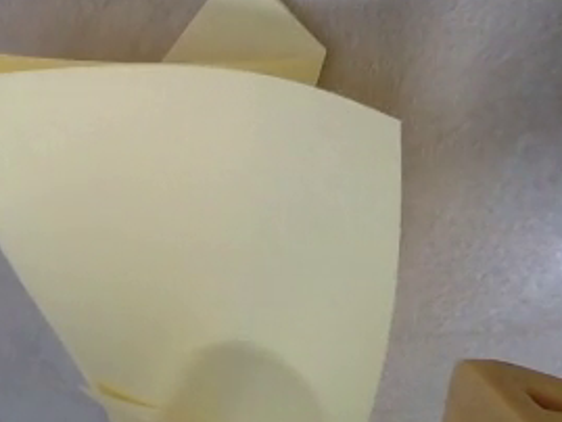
[request] What distance separates the spot at <560, 341> from the camera in inches? A rough figure will do. Reply in plain English.
[reply] The spot at <560, 341> has a depth from the camera of 5 inches.
[request] The spot at <214, 15> is how far from the spot at <560, 341> in inches? A rough figure will do. Reply in plain English.
[reply] The segment joining the spot at <560, 341> and the spot at <214, 15> has a length of 3 inches.
[request] distance camera the spot at <53, 44>
Measure in inches. A rough figure will do. Reply in plain English.
[reply] The picture puts the spot at <53, 44> at a depth of 6 inches.
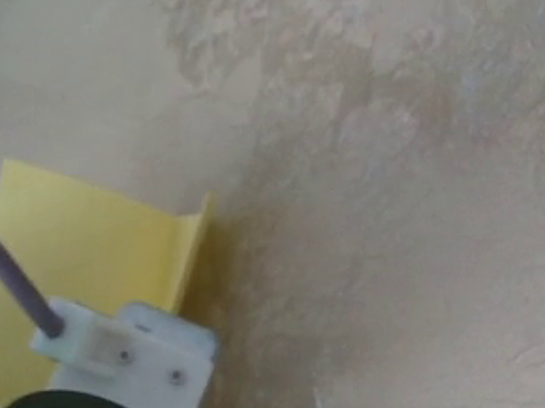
[request] What distance separates the spot at <309, 14> from the camera in inches? A rough figure will do. Reply in plain English.
[reply] The spot at <309, 14> has a depth from the camera of 14 inches.
[request] The spot at <536, 369> is how far from the spot at <62, 403> in inches? A rough figure will do. Reply in plain English.
[reply] The segment joining the spot at <62, 403> and the spot at <536, 369> has a length of 6 inches.
[request] distance camera the spot at <397, 245>
Measure in inches. A rough figure will do. Reply in plain English.
[reply] The picture puts the spot at <397, 245> at a depth of 12 inches.
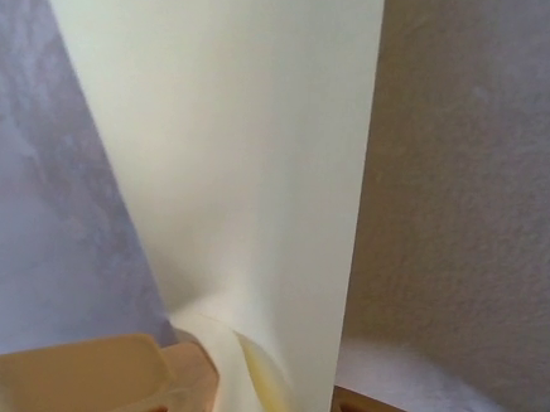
[request] What distance separates the spot at <88, 61> from the camera in inches? A rough figure will do. Reply in plain English.
[reply] The spot at <88, 61> has a depth from the camera of 5 inches.
[request] The spot at <231, 333> is how far from the spot at <434, 103> in inches? A rough figure will do. Reply in plain English.
[reply] The segment joining the spot at <434, 103> and the spot at <231, 333> has a length of 3 inches.
[request] distance camera the spot at <400, 54>
Measure in inches. A rough figure will do. Reply in plain English.
[reply] The picture puts the spot at <400, 54> at a depth of 3 inches.
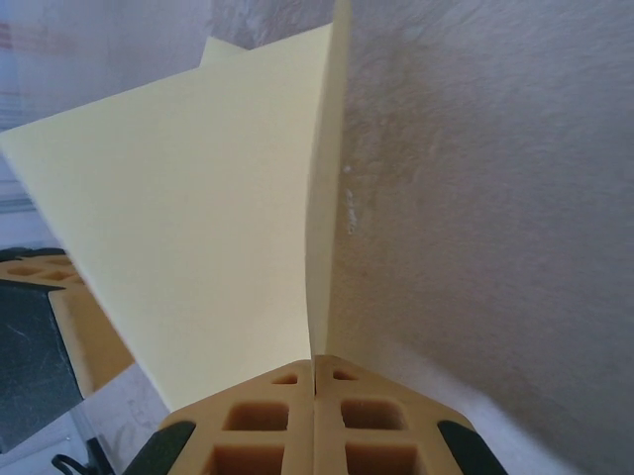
[request] What distance separates the spot at <15, 57> from the camera in inches? A rough figure will do. Reply in plain English.
[reply] The spot at <15, 57> has a depth from the camera of 19 inches.
[request] The spot at <487, 173> is how far from the spot at <29, 372> in inches? A rough figure will do. Reply in plain English.
[reply] The segment joining the spot at <29, 372> and the spot at <487, 173> has a length of 6 inches.
[request] distance camera the spot at <94, 100>
Measure in inches. A rough figure will do. Reply in plain English.
[reply] The picture puts the spot at <94, 100> at a depth of 11 inches.
